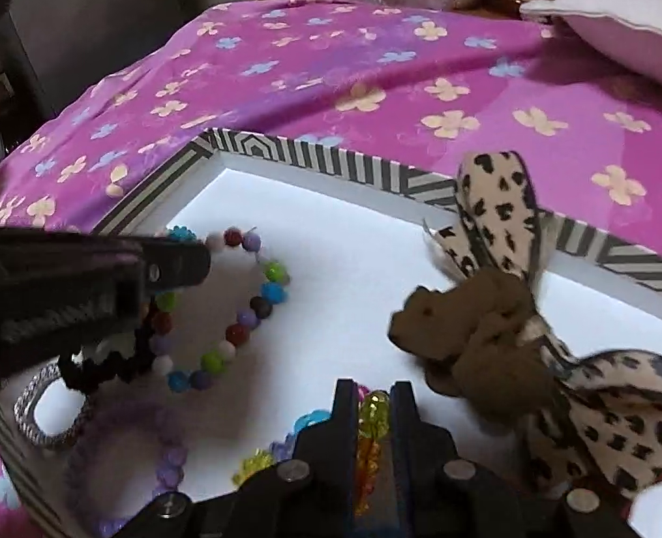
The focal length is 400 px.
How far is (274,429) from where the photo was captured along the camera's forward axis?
153 mm

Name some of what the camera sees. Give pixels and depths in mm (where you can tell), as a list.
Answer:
- purple bracelet [124, 451]
- black scrunchie [109, 366]: 169 mm
- silver band [45, 405]
- yellow-orange faceted bead bracelet [374, 416]

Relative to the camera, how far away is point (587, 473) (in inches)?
4.02

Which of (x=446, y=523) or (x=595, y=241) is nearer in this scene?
(x=446, y=523)

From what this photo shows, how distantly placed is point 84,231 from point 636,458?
1.173ft

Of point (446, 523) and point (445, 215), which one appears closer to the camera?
point (446, 523)

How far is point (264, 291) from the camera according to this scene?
192 millimetres

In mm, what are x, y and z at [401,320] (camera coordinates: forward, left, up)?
(128, -23, -17)

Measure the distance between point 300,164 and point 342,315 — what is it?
9.9 centimetres

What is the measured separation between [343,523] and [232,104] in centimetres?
38.0

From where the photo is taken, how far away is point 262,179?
0.26 m

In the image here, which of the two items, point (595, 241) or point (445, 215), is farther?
point (445, 215)

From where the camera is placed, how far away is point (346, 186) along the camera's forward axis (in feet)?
0.72

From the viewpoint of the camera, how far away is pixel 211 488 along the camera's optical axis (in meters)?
0.14

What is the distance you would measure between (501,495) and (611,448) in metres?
0.07

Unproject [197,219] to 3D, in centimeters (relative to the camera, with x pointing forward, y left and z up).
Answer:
(24.8, 8.7, 3.2)

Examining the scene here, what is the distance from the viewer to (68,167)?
37.0 cm

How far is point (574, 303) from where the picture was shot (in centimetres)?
15.9
